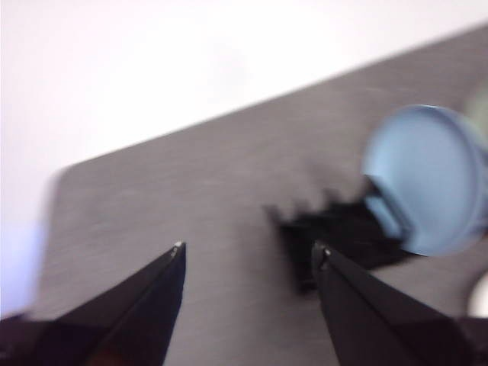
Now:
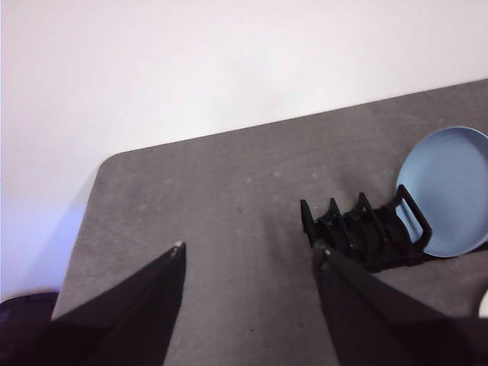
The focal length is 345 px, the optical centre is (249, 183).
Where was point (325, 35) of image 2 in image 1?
[277, 13]
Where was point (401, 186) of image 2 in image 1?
[371, 178]
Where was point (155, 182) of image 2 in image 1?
[113, 196]
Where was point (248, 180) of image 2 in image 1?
[212, 183]
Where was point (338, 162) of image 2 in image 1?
[306, 152]
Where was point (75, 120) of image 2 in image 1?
[16, 138]
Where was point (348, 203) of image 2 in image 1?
[320, 198]
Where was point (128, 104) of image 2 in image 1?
[71, 113]
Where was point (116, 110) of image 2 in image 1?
[59, 122]
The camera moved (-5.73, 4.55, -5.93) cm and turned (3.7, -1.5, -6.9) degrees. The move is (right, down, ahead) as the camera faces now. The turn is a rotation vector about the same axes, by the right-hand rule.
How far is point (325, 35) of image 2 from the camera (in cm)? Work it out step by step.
In image 1: (277, 13)
Lens distortion: small
Corrected for the turn = (277, 13) rotated by (-3.7, 1.5, 6.9) degrees = (304, 44)
Parallax in x = 304 - 325 = -21 px
Pixels from centre = 304 - 249 = 55 px
Depth = (focal length · move right - pixels from centre · move ahead) / parallax = (345 · (-5.73) - 55 · (-5.93)) / (-21) = (-1976.85 - (-326.15)) / (-21) = -1650.7 / (-21) = 78.6 cm
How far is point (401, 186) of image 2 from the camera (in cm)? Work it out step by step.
In image 1: (371, 178)
Lens distortion: small
Corrected for the turn = (371, 178) rotated by (-3.7, 1.5, 6.9) degrees = (380, 216)
Parallax in y = 216 - 186 = 30 px
Pixels from centre = 216 - 183 = 33 px
Depth = (focal length · move down - pixels from centre · move ahead) / parallax = (345 · 4.55 - 33 · (-5.93)) / 30 = (1569.75 - (-195.69)) / 30 = 1765.44 / 30 = 58.8 cm
